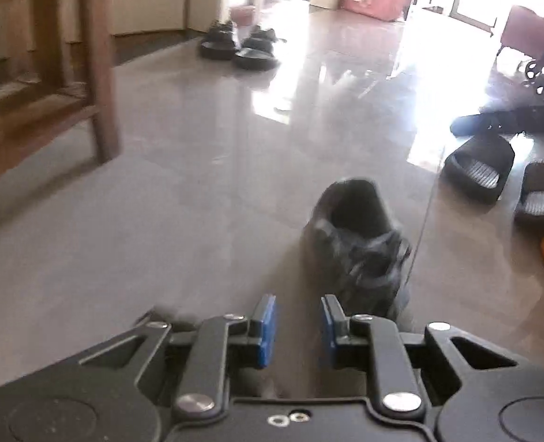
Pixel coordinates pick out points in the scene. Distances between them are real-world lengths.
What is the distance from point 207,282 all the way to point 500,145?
1.669 ft

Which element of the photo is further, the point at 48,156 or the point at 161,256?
the point at 48,156

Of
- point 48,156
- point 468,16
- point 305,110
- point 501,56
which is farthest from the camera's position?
point 468,16

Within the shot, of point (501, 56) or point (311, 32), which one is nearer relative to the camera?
point (311, 32)

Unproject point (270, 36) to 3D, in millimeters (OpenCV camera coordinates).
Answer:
(-11, -440, 760)

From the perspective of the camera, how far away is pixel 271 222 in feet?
1.299

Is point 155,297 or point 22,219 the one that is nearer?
point 155,297

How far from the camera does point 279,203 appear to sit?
42.2 cm

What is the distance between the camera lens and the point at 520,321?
1.043ft

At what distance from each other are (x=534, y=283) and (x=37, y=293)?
58.4 cm

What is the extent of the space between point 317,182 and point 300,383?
0.893 feet

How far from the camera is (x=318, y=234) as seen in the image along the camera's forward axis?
28.7 centimetres

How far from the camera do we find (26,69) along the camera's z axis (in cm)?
46.8

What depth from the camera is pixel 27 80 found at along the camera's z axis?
43.9 centimetres

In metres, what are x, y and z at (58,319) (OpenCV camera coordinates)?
(-0.202, 0.091, 0.275)

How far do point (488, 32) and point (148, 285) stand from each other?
3503mm

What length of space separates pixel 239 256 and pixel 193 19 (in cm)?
89.9

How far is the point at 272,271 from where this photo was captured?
1.136 feet

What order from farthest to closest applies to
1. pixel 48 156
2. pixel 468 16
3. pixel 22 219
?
pixel 468 16, pixel 48 156, pixel 22 219

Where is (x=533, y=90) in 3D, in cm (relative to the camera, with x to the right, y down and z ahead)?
(117.0, -60.1, 117.7)

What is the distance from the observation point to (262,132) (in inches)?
21.29

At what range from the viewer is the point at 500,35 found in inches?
60.72

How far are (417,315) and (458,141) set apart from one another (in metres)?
0.455
